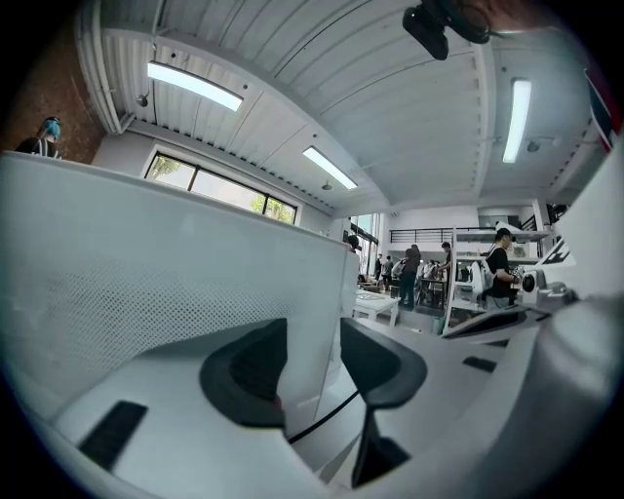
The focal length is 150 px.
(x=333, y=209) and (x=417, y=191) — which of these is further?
(x=333, y=209)

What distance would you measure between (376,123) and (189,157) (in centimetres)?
309.0

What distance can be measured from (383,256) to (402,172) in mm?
3291

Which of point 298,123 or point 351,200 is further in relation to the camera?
point 351,200

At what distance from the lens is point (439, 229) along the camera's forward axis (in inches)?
166.21

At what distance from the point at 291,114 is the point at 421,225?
17.407 feet

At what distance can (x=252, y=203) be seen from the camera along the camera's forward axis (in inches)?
120.31

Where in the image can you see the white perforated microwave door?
(176, 282)

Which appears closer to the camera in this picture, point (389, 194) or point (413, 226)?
point (389, 194)

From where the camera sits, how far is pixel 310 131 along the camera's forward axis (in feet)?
5.821

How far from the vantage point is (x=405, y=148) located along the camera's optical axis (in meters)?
1.730

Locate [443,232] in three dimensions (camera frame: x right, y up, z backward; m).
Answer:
(4.524, 0.582, -4.155)

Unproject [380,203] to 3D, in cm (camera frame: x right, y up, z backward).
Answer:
(167.3, 114.5, -339.5)

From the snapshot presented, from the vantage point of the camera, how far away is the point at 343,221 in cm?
482.8

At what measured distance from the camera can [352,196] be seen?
11.726 feet

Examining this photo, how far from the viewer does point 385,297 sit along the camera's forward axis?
1424mm

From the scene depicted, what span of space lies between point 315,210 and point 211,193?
2.595m

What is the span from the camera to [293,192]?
11.180 feet
